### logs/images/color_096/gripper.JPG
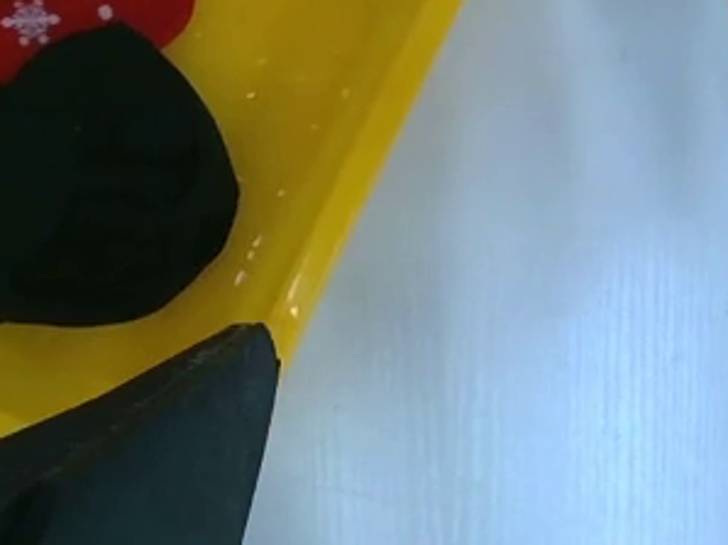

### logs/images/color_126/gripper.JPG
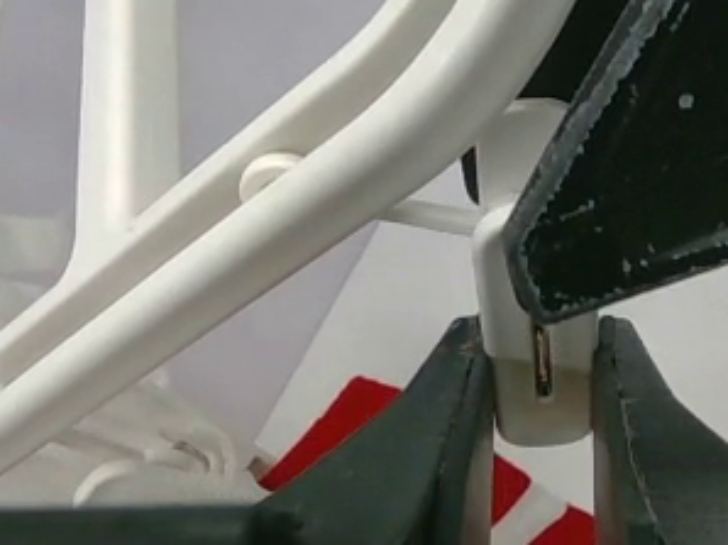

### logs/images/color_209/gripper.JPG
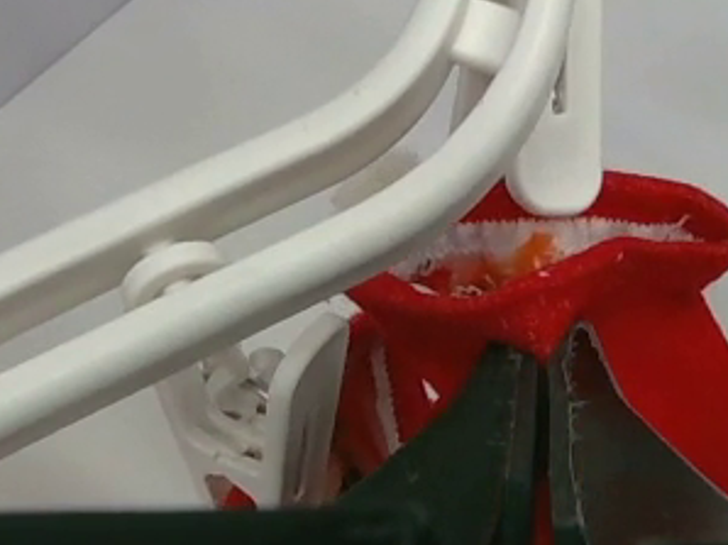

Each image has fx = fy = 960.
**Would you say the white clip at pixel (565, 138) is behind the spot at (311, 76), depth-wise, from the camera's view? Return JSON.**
{"answer": false}

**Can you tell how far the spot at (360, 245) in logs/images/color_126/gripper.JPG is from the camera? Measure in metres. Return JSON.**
{"answer_m": 0.801}

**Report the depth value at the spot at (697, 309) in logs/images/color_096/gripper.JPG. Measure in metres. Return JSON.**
{"answer_m": 0.383}

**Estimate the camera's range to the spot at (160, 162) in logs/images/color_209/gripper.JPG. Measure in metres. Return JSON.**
{"answer_m": 0.608}

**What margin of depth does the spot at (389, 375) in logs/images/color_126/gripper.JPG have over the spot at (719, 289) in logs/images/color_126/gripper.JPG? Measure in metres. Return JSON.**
{"answer_m": 0.163}

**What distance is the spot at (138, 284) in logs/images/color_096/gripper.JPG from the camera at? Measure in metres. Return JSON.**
{"answer_m": 0.333}

